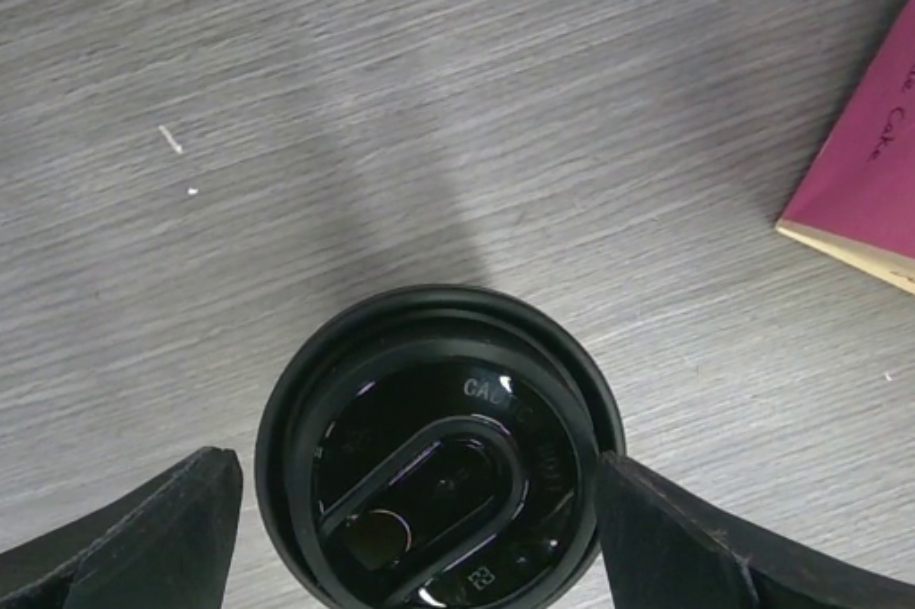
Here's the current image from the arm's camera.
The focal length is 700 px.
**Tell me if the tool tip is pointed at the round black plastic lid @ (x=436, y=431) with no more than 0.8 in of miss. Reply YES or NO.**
YES

